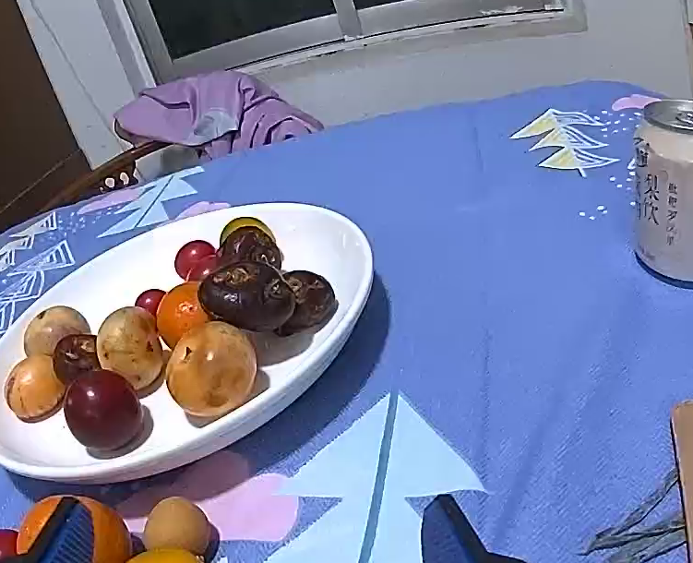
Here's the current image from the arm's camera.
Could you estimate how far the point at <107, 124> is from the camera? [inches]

56.9 in

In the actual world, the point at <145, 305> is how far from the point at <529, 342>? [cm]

22.7 cm

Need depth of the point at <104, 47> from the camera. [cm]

132.8 cm

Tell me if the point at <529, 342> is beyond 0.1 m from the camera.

yes

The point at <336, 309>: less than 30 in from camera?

yes

